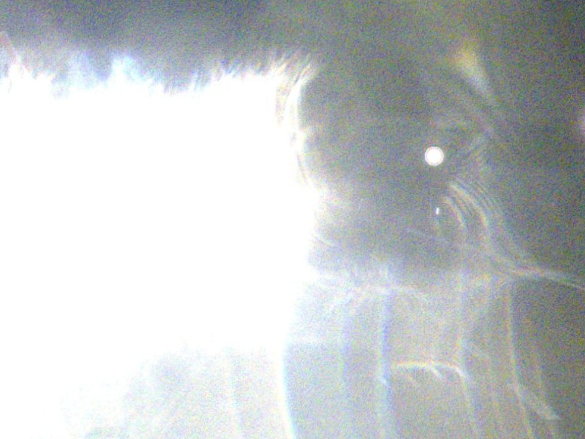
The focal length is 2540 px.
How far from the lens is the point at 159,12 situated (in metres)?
25.5

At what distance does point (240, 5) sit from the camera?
83.9 feet

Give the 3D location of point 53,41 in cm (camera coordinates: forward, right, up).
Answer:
(2542, -237, 175)

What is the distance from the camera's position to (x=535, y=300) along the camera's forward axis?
4359 cm

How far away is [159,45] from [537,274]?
19548 millimetres

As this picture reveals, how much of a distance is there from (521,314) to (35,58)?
64.2 feet

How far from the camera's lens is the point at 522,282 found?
43722 millimetres

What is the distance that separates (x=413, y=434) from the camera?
1640 centimetres

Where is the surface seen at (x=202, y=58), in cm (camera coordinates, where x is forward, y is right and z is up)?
(2543, -90, 159)

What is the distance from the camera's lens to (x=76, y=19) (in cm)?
2545

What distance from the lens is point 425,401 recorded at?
18.7m

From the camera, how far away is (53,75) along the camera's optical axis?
2541 centimetres

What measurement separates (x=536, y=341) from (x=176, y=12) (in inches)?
761

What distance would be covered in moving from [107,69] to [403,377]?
5.77 metres

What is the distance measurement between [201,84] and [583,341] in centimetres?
1933

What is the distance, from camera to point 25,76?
2541 cm

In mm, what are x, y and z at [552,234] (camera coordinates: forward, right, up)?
(43754, 4479, -261)
